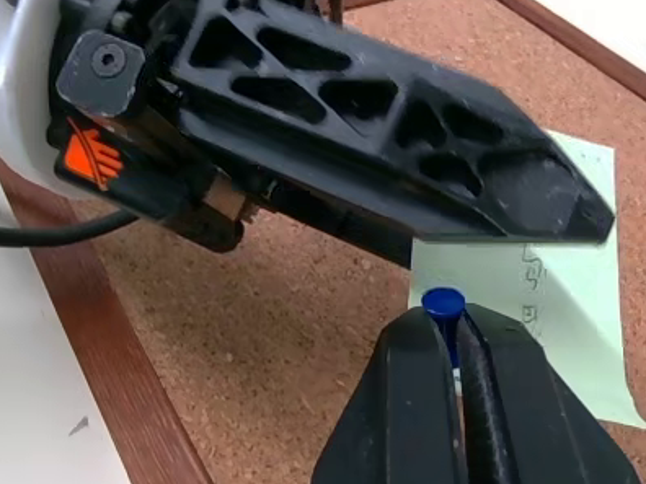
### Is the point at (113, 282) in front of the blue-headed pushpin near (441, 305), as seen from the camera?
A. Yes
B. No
B

